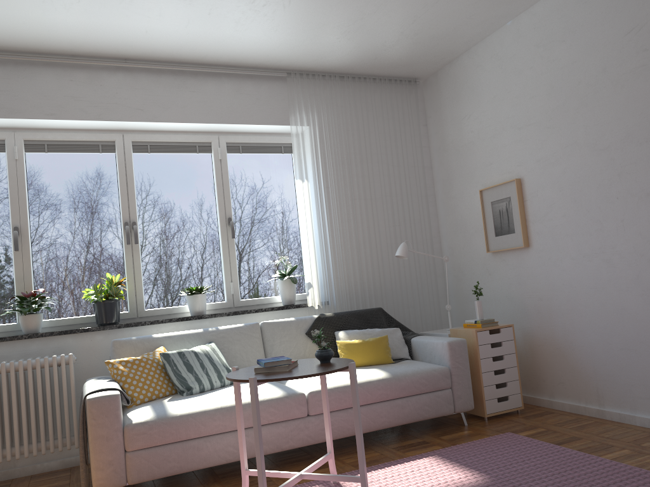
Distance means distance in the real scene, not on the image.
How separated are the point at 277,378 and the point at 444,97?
3.53m

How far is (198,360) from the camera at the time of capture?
3640 mm

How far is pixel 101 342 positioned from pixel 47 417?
60 cm

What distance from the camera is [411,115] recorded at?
16.9 feet

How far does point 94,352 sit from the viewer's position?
400 centimetres

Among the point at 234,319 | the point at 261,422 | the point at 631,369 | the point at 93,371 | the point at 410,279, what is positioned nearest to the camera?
the point at 261,422

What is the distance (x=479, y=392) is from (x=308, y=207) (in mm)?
1978

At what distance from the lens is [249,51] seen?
170 inches

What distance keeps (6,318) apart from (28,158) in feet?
3.87

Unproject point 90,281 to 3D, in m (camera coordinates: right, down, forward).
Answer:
(-1.78, 0.21, 4.28)

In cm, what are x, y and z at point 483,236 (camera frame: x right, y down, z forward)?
(132, -14, 470)

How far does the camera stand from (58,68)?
13.4ft

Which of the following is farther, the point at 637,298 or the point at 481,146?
the point at 481,146

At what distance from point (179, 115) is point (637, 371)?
3.69 metres

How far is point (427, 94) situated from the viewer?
5.30m

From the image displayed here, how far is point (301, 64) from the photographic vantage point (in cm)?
466

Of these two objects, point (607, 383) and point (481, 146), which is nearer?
point (607, 383)

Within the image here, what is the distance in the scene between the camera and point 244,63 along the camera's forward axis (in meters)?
4.53

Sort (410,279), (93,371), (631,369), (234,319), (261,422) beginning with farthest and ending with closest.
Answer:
(410,279)
(234,319)
(93,371)
(631,369)
(261,422)

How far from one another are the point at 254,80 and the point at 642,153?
294 centimetres

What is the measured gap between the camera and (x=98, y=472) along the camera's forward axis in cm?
291

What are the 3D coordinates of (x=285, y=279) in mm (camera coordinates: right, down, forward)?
(-318, 212, 4589)

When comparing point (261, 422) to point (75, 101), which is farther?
point (75, 101)
